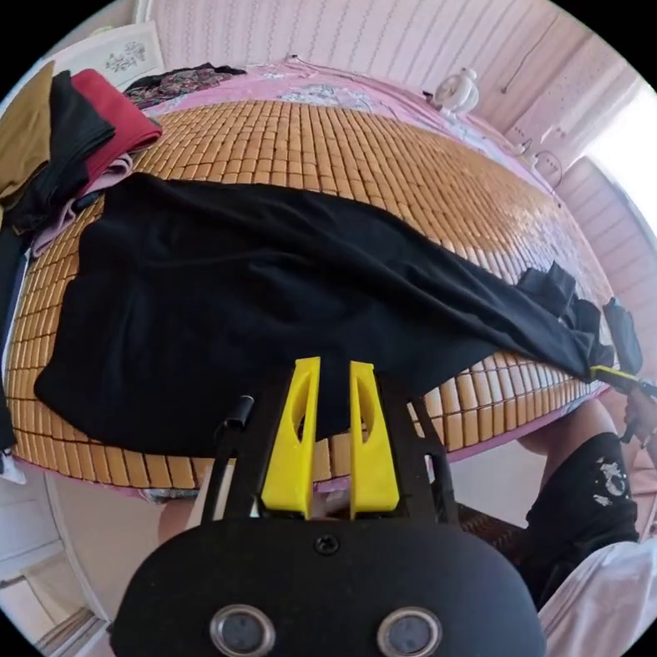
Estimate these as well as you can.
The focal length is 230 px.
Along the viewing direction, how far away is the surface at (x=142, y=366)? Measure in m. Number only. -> 0.184
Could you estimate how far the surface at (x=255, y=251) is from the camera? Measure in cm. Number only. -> 25.2
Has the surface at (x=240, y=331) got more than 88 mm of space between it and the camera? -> Yes
